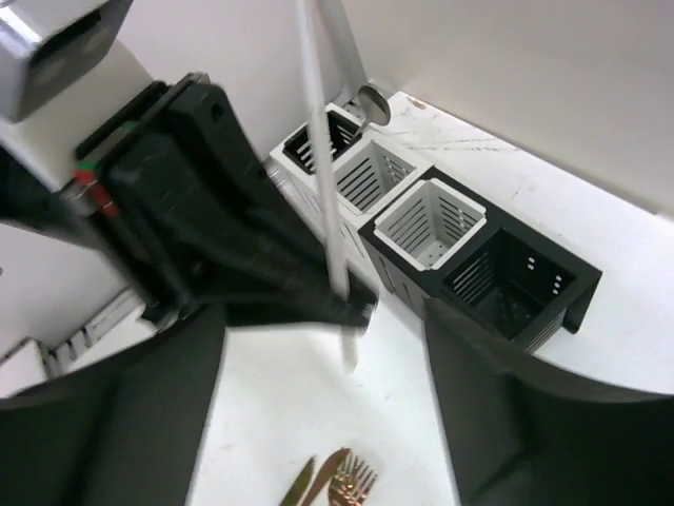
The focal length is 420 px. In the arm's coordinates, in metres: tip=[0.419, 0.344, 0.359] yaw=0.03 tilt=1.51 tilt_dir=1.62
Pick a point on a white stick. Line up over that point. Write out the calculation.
White stick: at (335, 269)
Where the gripper would land: (434, 465)
Offset right in the image: about -0.002 m
Offset up in the image: about 0.030 m
Image right, in the arm's axes = (cos(yaw), sin(yaw)) = (cos(0.03), sin(0.03)) = (1.000, 0.030)
Image up, in the arm's axes = (-sin(yaw), cos(yaw)) = (-0.030, 1.000)
Move = offset right * image right + offset up * image up = -0.002 * (1.000, 0.030) + 0.030 * (-0.030, 1.000) = (-0.003, 0.030) m
Goal = tip + move = (0.419, 0.344) + (-0.003, 0.030) = (0.416, 0.374) m
Length of the move = sqrt((-0.003)^2 + 0.030^2) = 0.030 m
Lined up to begin with (within 0.02 m)? 0.030 >= 0.02, so no
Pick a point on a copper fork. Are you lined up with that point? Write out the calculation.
Copper fork: at (354, 479)
Where the gripper would land: (434, 465)
Offset right in the image: about -0.082 m
Offset up in the image: about -0.007 m
Image right, in the arm's axes = (cos(yaw), sin(yaw)) = (cos(0.03), sin(0.03)) = (1.000, 0.030)
Image up, in the arm's axes = (-sin(yaw), cos(yaw)) = (-0.030, 1.000)
Move = offset right * image right + offset up * image up = -0.082 * (1.000, 0.030) + (-0.007) * (-0.030, 1.000) = (-0.082, -0.009) m
Goal = tip + move = (0.419, 0.344) + (-0.082, -0.009) = (0.337, 0.335) m
Length of the move = sqrt((-0.082)^2 + (-0.009)^2) = 0.082 m
Lined up (within 0.02 m)? 0.082 >= 0.02, so no
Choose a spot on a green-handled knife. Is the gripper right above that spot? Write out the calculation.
Green-handled knife: at (302, 477)
Where the gripper would land: (434, 465)
Offset right in the image: about -0.139 m
Offset up in the image: about -0.002 m
Image right, in the arm's axes = (cos(yaw), sin(yaw)) = (cos(0.03), sin(0.03)) = (1.000, 0.030)
Image up, in the arm's axes = (-sin(yaw), cos(yaw)) = (-0.030, 1.000)
Move = offset right * image right + offset up * image up = -0.139 * (1.000, 0.030) + (-0.002) * (-0.030, 1.000) = (-0.139, -0.006) m
Goal = tip + move = (0.419, 0.344) + (-0.139, -0.006) = (0.280, 0.338) m
Length of the move = sqrt((-0.139)^2 + (-0.006)^2) = 0.139 m
Lined up (within 0.02 m)? 0.139 >= 0.02, so no
